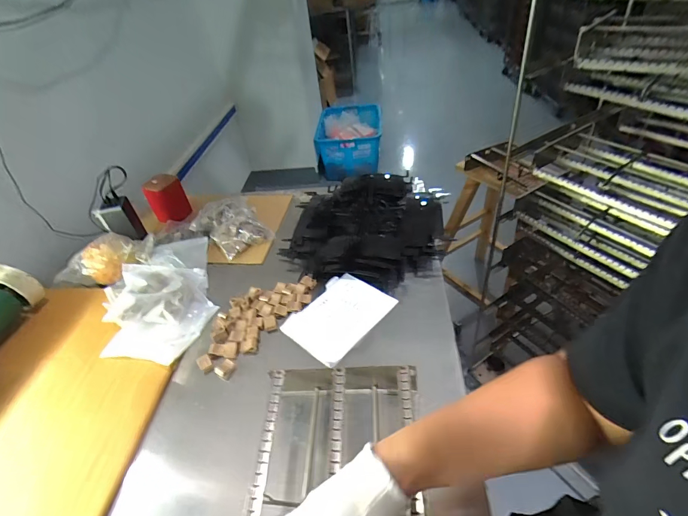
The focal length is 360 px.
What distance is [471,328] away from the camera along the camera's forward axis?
1.49 meters

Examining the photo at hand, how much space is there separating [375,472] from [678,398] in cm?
21.2

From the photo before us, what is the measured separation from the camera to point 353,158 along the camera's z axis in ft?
8.68

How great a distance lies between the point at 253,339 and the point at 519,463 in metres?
0.44

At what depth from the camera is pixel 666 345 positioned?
231 millimetres

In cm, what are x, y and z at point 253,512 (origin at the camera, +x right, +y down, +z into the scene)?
(-9.7, 27.3, 39.2)

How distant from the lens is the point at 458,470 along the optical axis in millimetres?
311

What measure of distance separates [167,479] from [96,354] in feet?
0.93

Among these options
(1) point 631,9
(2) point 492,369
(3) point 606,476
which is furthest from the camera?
(2) point 492,369

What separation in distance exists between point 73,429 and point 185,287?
0.909ft

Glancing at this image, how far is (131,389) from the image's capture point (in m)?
0.58

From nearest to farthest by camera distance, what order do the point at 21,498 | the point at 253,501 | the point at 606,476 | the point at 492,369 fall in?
1. the point at 606,476
2. the point at 253,501
3. the point at 21,498
4. the point at 492,369

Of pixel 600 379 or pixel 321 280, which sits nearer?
pixel 600 379

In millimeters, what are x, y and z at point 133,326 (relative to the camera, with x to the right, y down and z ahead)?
(-383, 124, 662)

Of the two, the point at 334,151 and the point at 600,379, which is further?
the point at 334,151

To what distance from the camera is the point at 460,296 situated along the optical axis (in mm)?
1574

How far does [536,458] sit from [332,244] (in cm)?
52.5

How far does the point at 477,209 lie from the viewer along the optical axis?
1.54 meters

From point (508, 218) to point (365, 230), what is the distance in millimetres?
401

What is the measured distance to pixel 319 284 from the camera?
0.72 m

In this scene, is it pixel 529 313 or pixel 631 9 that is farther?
pixel 529 313

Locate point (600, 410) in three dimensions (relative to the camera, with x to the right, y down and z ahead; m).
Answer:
(0.224, 0.133, 0.319)

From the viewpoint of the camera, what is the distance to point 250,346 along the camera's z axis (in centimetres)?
62.6
